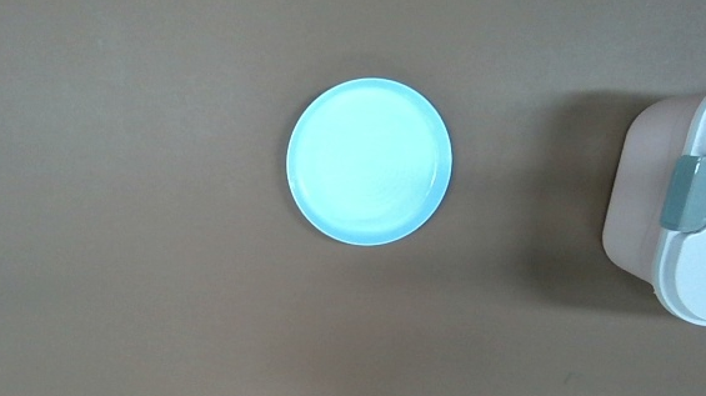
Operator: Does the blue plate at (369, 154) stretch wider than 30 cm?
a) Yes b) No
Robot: b
